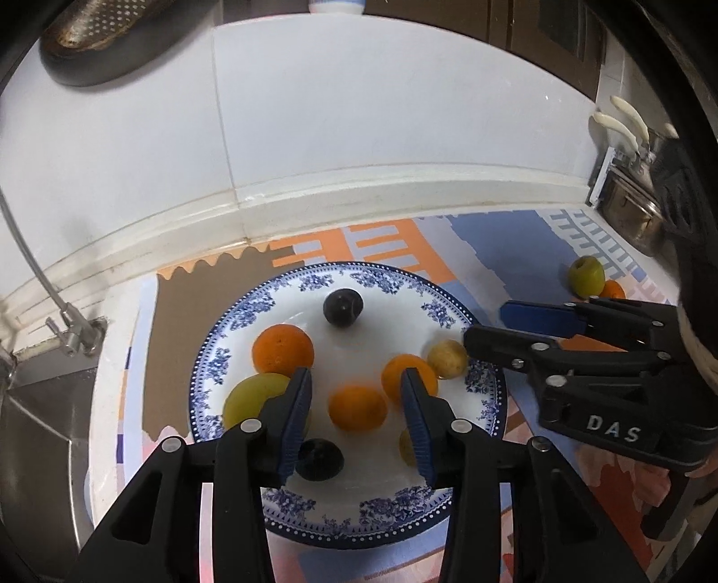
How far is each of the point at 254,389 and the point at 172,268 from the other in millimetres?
210

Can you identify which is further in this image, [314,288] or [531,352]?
[314,288]

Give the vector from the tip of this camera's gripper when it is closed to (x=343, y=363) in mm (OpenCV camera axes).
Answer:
(-8, 6, 58)

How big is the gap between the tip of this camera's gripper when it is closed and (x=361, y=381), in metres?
0.052

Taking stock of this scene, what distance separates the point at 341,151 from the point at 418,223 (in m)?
0.120

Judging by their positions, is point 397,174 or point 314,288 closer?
point 314,288

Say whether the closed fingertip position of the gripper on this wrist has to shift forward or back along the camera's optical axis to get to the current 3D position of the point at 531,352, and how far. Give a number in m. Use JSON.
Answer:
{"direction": "back", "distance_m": 0.032}

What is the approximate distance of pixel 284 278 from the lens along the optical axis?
0.232 m

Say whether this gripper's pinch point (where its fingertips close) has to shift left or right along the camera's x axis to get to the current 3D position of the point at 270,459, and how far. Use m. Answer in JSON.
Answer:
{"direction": "left", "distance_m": 0.022}

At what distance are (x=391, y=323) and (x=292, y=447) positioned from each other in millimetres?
148

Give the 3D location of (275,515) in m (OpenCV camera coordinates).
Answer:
(-0.043, 0.113, 0.111)

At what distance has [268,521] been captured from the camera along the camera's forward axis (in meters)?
0.108

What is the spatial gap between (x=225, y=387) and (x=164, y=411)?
59 mm

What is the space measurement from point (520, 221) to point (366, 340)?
0.308 m

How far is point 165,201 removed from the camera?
0.231 meters

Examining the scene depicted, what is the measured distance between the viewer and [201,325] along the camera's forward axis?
20.9 centimetres

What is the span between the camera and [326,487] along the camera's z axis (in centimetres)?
13.0

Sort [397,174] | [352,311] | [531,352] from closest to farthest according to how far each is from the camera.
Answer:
[531,352], [352,311], [397,174]

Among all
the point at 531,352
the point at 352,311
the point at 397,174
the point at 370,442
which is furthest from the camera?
the point at 397,174

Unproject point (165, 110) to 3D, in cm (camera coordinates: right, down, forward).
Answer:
(-17.9, -18.2, 16.4)

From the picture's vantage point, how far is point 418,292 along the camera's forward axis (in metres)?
0.224

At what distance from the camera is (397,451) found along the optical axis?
0.146m

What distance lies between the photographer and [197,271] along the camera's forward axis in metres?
0.250

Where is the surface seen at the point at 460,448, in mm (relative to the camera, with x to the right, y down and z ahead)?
(30, 42, 68)

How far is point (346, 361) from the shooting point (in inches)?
7.47

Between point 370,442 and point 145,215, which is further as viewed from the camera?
point 145,215

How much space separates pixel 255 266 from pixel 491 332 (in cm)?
21.5
